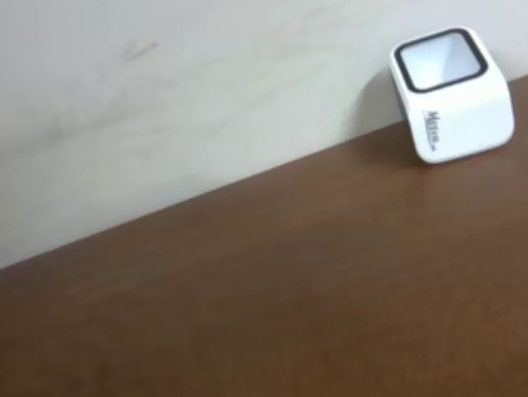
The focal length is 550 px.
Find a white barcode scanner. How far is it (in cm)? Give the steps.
Pixel: (453, 95)
Edges: (400, 109), (505, 79)
Size in the image = sqrt((505 - 400)^2 + (109 - 79)^2) = 109 px
Physical size ≈ 9.3 cm
Depth = focal length * physical size / size in the image = 550 * 9.3 / 109 = 46.9 cm
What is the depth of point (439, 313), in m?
0.347
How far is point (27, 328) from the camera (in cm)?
50.3
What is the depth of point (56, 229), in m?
0.650
